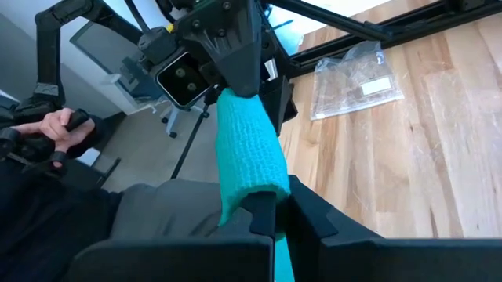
width of the plastic wrapper at pixel 356,83: 0.146 m
camera-to-plastic wrapper at pixel 356,83 distance: 0.484 m
